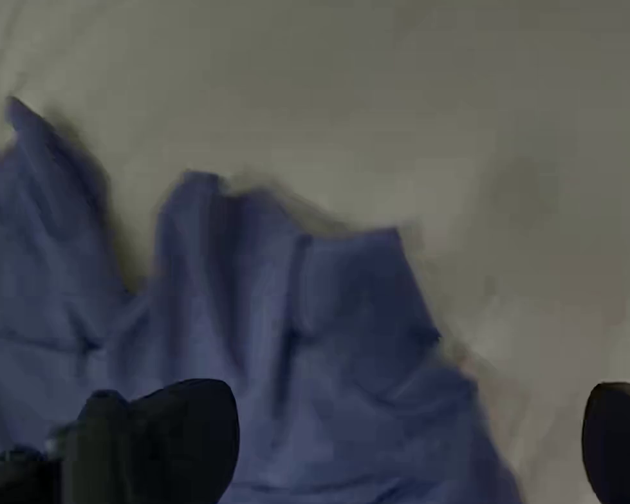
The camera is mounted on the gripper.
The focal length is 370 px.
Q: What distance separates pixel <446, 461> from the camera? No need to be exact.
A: approx. 18 cm
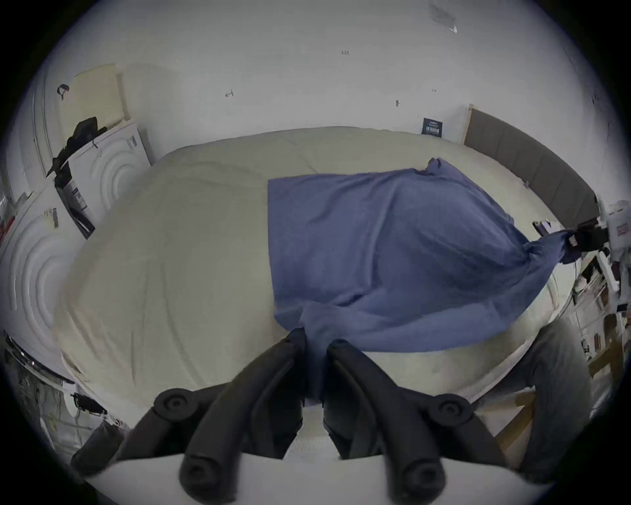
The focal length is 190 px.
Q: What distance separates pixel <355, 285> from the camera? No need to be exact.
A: approx. 24 cm
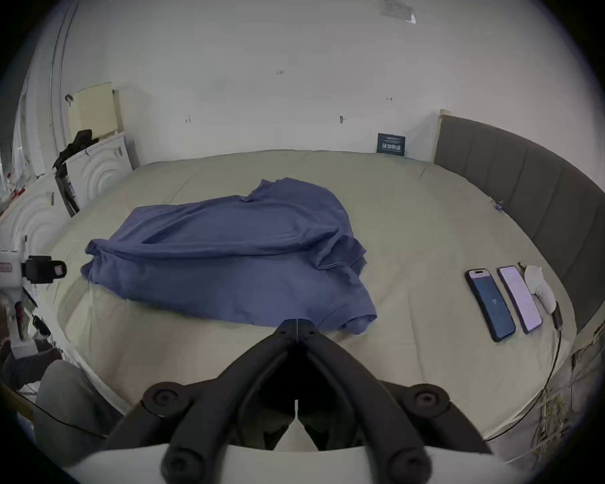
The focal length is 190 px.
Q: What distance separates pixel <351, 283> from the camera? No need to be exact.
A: approx. 23 cm
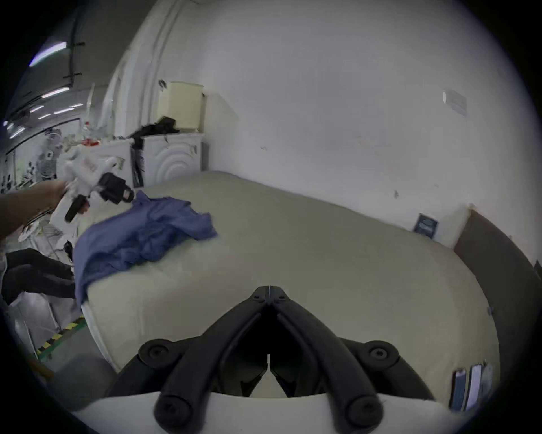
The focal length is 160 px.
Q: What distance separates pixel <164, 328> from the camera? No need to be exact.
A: approx. 21 cm
